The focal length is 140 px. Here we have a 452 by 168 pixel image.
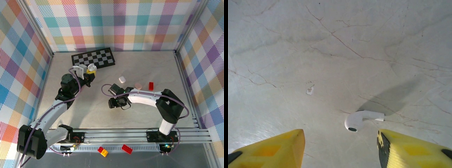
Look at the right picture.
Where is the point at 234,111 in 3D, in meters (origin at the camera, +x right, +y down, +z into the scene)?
(-0.122, 0.032, 0.159)

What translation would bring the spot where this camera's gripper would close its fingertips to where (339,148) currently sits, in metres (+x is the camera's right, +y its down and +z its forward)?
(0.000, 0.027, 0.038)

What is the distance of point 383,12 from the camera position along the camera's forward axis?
0.315 ft

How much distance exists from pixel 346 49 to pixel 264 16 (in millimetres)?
81

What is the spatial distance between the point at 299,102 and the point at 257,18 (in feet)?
0.28

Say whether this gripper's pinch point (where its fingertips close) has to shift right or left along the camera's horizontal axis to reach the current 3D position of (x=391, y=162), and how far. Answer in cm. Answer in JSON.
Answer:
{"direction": "right", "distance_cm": 2.5}

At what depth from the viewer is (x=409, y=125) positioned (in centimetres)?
10.8

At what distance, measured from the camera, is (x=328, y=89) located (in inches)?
4.74

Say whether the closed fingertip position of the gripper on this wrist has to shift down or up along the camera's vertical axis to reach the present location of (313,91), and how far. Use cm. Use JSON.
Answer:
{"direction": "up", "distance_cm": 2.8}

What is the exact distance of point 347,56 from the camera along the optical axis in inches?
4.31

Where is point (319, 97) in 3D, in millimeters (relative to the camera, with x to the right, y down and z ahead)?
(-17, 11, 124)

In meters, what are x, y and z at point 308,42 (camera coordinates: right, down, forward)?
(-0.026, -0.035, 0.116)

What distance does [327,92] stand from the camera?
12.1 cm

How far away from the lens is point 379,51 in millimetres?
102

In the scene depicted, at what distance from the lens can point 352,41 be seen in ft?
0.35

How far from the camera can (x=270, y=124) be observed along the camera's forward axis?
5.83 inches

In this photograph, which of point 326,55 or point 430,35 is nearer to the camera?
point 430,35

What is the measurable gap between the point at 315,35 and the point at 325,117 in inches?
2.85

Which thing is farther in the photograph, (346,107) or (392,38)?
(346,107)

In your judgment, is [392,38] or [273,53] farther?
[273,53]

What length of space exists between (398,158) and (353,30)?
87mm

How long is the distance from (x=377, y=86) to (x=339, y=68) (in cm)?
3.4

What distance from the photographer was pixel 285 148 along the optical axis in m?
0.07

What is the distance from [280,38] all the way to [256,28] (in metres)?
0.03

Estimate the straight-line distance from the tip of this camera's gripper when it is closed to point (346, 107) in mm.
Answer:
31
